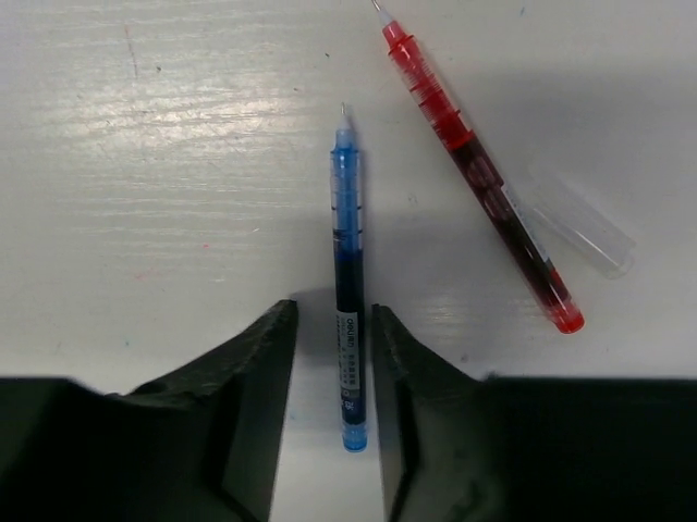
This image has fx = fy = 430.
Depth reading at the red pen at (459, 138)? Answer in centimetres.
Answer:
I'd say 12.8 cm.
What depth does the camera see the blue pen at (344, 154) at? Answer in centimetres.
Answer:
About 13.2 cm from the camera.
